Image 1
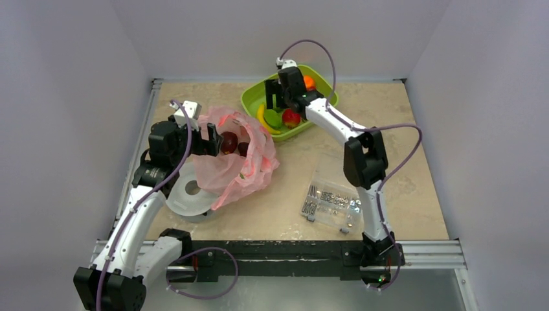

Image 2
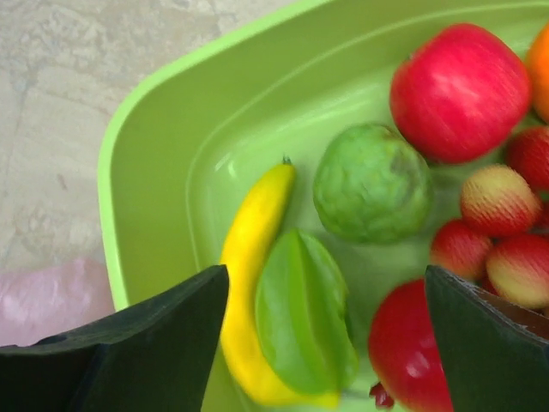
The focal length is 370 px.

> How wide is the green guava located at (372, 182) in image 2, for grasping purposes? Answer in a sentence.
In reality, the green guava located at (372, 182) in image 2 is 6.6 centimetres wide.
